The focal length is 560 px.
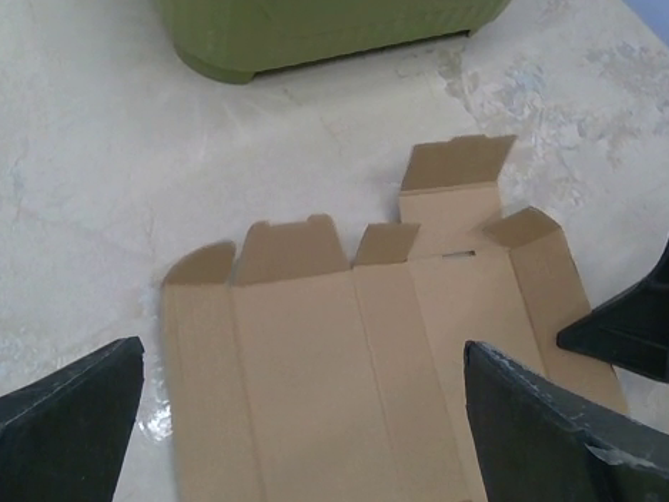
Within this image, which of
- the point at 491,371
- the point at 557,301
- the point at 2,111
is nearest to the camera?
the point at 491,371

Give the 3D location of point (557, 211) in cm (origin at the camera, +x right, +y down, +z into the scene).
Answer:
(20.0, -3.5, 50.1)

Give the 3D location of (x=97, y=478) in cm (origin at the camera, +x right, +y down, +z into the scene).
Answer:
(-5.0, 4.8, 11.7)

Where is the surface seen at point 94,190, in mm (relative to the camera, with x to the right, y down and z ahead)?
(-171, -43, 395)

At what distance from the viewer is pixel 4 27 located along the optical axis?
16.82 inches

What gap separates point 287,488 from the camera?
351mm

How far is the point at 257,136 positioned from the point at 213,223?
0.09 metres

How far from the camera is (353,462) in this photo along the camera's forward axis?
1.208 feet

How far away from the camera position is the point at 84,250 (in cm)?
37.6

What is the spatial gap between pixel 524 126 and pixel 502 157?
0.10 m

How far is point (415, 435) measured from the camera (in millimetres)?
387

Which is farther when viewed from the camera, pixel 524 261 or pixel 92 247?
pixel 524 261

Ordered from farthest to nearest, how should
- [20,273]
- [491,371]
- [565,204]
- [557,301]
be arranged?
[565,204]
[557,301]
[20,273]
[491,371]

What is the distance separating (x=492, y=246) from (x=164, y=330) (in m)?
0.27

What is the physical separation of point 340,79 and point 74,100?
0.718 ft

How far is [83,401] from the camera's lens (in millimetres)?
110

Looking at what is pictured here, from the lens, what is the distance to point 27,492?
0.294 ft

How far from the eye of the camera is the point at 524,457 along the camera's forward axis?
101 mm

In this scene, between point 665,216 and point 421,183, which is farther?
point 665,216

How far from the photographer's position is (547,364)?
17.13 inches

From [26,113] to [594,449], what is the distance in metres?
0.44

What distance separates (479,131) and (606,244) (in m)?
0.15

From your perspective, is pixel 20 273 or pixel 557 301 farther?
pixel 557 301
